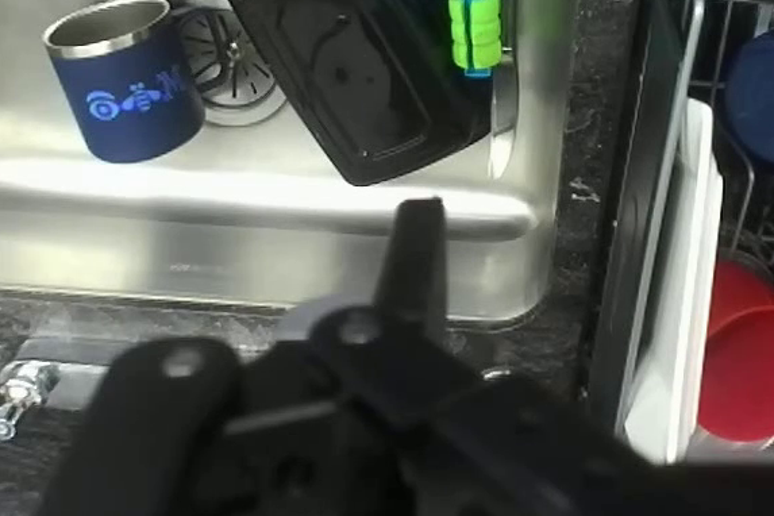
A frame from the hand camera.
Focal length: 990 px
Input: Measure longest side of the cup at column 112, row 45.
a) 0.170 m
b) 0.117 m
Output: b
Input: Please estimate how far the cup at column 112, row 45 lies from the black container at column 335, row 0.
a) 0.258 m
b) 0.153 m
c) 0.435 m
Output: b
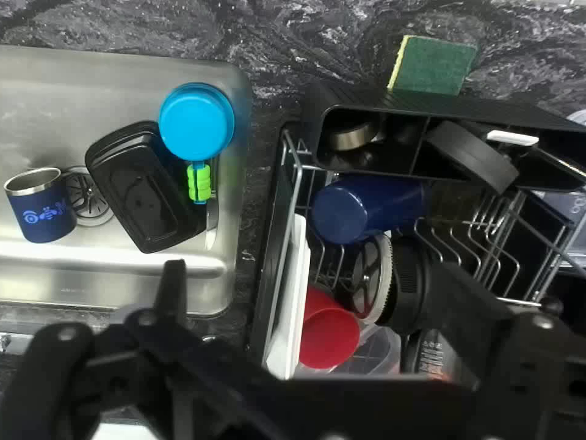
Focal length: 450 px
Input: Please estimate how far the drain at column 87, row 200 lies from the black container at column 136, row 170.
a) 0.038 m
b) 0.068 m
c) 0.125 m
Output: c
